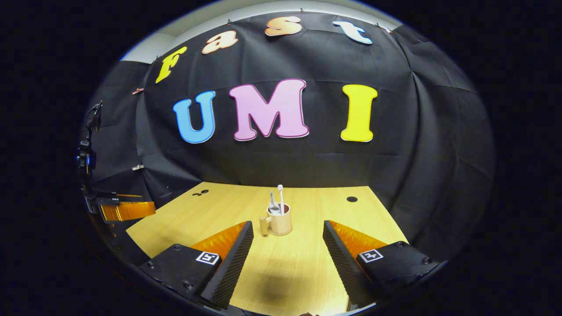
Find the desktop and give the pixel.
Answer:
(308, 272)

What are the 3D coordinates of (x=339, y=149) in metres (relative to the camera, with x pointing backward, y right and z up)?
(-0.623, 0.272, 0.070)

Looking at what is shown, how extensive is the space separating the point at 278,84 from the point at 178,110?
1.922 feet

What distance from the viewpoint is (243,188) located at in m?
0.79

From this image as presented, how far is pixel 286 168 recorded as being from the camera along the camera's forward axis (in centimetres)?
71.9

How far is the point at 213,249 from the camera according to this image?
8.0cm

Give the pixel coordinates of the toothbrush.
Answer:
[280,189]

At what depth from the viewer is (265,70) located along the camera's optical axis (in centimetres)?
52.1

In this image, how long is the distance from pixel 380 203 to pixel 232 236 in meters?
0.65

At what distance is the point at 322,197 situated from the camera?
63.1 centimetres

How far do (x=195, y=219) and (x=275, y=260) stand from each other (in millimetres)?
403

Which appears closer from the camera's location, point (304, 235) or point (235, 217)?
point (304, 235)

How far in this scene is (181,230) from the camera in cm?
39.8

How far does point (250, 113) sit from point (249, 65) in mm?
289

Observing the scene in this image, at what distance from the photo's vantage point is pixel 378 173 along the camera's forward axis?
0.63 metres

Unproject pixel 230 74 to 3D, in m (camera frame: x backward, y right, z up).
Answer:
(-0.537, -0.254, 0.488)

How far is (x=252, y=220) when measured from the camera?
0.50 metres

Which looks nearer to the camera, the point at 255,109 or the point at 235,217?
the point at 235,217

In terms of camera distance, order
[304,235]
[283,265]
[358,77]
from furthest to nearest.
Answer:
[358,77] → [304,235] → [283,265]

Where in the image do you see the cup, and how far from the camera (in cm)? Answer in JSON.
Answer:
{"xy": [281, 223], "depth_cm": 39.7}
